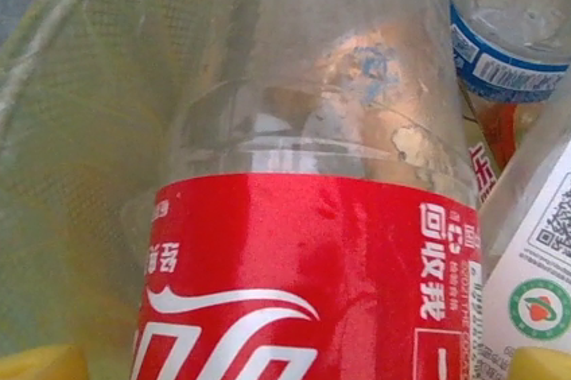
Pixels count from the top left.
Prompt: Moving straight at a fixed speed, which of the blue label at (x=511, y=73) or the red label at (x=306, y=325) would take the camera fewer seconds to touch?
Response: the red label

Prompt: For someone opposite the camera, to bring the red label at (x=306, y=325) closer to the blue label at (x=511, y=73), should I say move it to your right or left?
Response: left

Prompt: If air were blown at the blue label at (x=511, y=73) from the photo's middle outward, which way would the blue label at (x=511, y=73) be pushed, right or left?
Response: right

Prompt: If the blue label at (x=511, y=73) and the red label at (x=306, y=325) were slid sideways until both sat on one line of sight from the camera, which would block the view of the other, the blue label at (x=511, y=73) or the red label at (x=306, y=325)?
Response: the red label

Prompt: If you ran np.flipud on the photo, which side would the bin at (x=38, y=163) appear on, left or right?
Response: left

